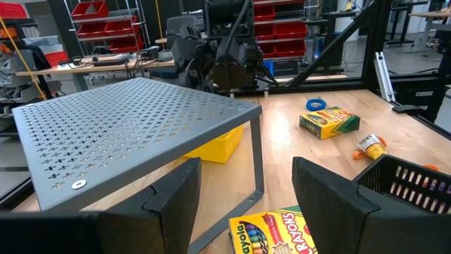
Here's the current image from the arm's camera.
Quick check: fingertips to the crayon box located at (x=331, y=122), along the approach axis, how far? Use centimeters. 33.6
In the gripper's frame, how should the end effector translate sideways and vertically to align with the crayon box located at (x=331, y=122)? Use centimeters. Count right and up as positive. 19.6, -8.7
